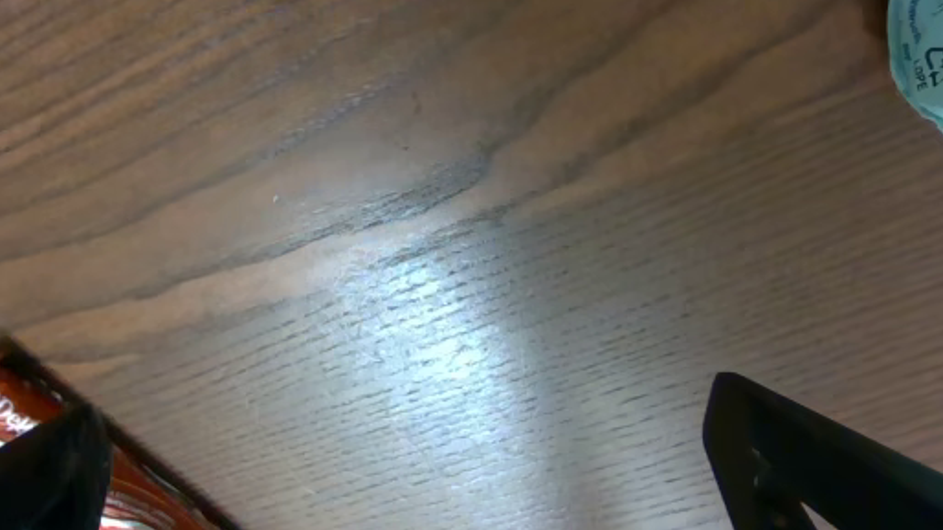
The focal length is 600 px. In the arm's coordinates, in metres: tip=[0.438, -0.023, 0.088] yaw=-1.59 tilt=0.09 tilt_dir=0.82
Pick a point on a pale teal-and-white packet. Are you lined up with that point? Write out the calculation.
Pale teal-and-white packet: at (942, 22)
Going straight down, the gripper lands at: (409, 223)
Gap right in the picture ≈ 0.125 m
Gap up in the picture ≈ 0.060 m
Picture right, in the arm's axes = (cos(yaw), sin(yaw)) = (cos(-1.59), sin(-1.59)) = (-0.019, -1.000)
Picture up, in the arm's axes = (-sin(yaw), cos(yaw)) = (1.000, -0.019)
Move = gap right × picture right + gap up × picture up = 0.125 × (-0.019, -1.000) + 0.060 × (1.000, -0.019) = (0.058, -0.126) m
New position = tip + move = (0.438, -0.023) + (0.058, -0.126) = (0.496, -0.149) m
Length of the move = √(0.058² + (-0.126)²) = 0.139 m
Lined up (within 0.02 m)? 0.139 ≥ 0.02, so no
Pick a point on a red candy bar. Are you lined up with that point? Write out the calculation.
Red candy bar: at (155, 518)
Going straight down, the gripper lands at: (409, 223)
Gap right in the picture ≈ -0.093 m
Gap up in the picture ≈ -0.115 m
Picture right, in the arm's axes = (cos(yaw), sin(yaw)) = (cos(-1.59), sin(-1.59)) = (-0.019, -1.000)
Picture up, in the arm's axes = (-sin(yaw), cos(yaw)) = (1.000, -0.019)
Move = gap right × picture right + gap up × picture up = -0.093 × (-0.019, -1.000) + (-0.115) × (1.000, -0.019) = (-0.113, 0.095) m
New position = tip + move = (0.438, -0.023) + (-0.113, 0.095) = (0.325, 0.072) m
Length of the move = √((-0.113)² + 0.095²) = 0.148 m
Lined up (within 0.02 m)? 0.148 ≥ 0.02, so no
